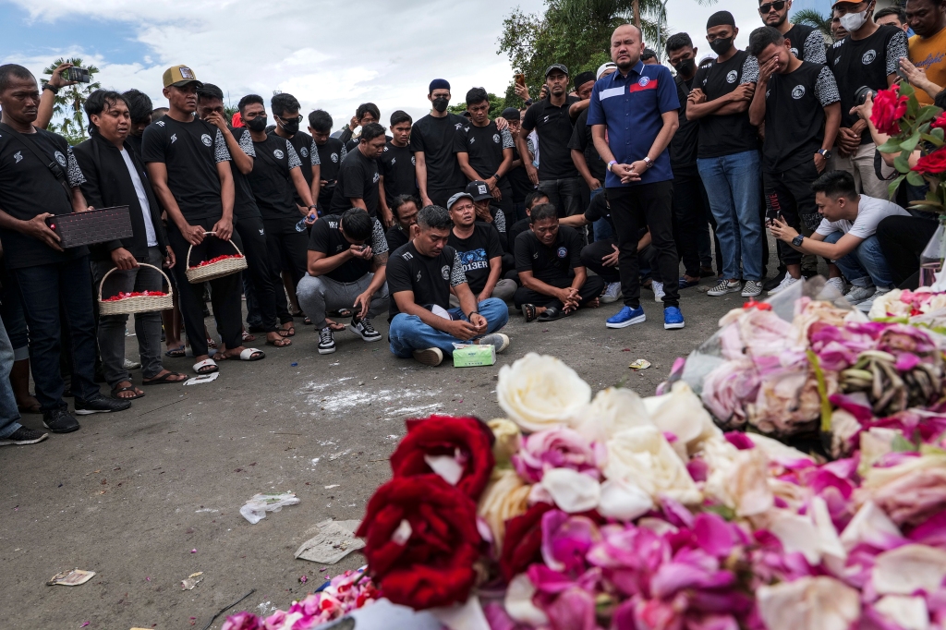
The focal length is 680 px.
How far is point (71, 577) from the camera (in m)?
2.742
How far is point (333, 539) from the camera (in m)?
2.719
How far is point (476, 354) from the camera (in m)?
5.234
